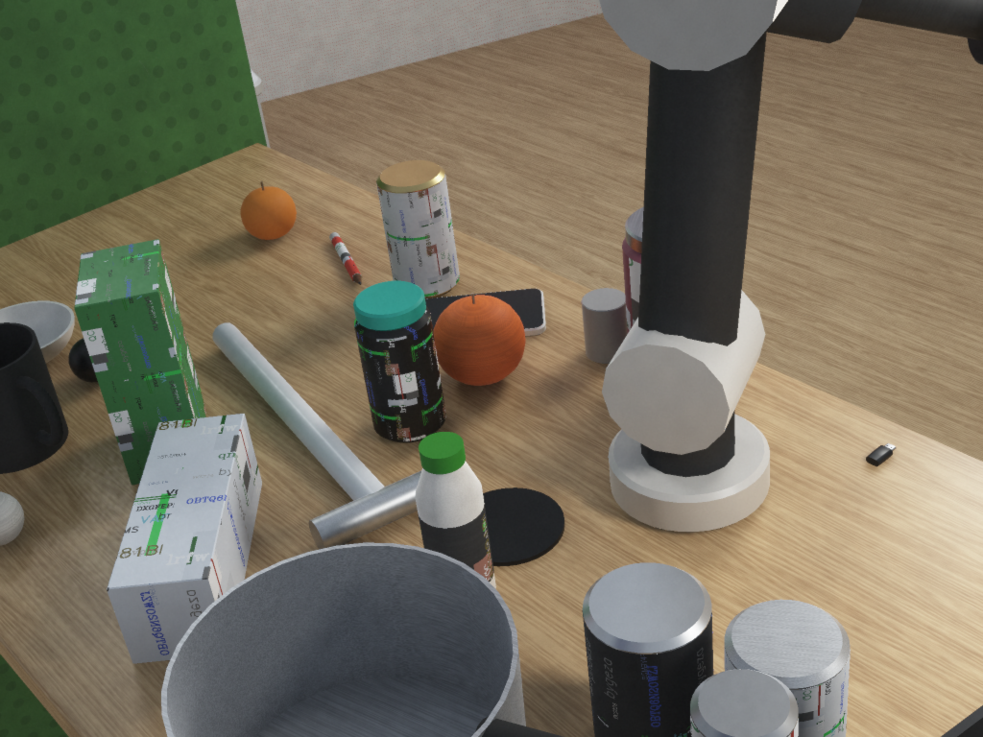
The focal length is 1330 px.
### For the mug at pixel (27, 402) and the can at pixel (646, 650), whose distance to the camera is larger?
The mug

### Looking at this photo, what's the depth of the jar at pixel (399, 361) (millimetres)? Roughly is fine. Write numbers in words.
One thousand fifty-eight millimetres

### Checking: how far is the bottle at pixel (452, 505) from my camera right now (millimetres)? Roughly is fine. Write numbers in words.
Eight hundred eighty-three millimetres

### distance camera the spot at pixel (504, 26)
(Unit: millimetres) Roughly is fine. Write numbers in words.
Four thousand one hundred forty-two millimetres

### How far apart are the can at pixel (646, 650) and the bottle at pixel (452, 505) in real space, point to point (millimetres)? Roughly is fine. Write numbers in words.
One hundred ninety-five millimetres

